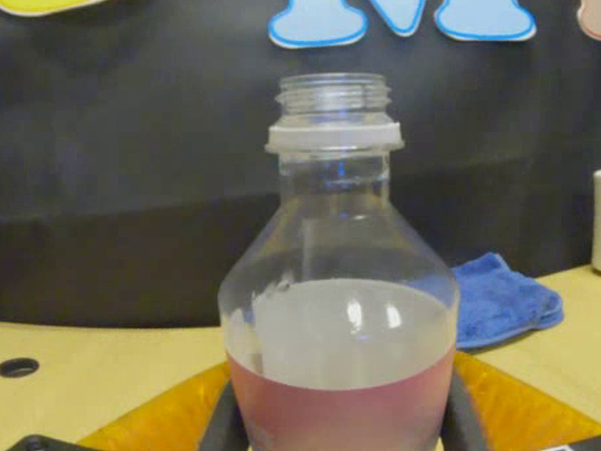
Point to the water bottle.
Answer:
[338, 348]

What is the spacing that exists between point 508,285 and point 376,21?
0.42 meters

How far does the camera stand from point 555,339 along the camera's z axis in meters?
0.38

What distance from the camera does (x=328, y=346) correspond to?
8.9 cm

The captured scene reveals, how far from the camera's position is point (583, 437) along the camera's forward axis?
7.4 centimetres

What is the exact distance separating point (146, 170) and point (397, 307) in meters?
0.46

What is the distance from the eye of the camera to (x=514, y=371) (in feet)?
1.13

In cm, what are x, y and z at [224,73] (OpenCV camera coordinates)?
(-9.6, -20.8, 47.7)

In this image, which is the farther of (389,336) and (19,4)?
(19,4)

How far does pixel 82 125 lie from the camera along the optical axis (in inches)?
18.51

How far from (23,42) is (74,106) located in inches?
5.72

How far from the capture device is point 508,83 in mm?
514

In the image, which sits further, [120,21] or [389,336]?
[120,21]

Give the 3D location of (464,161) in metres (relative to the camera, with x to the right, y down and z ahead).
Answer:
(0.220, -0.094, 0.527)

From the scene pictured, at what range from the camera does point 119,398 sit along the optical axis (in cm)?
36.8

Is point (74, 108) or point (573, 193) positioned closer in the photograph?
point (74, 108)

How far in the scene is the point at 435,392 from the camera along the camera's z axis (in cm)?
10.0

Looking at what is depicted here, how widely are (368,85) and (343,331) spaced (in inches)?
2.58
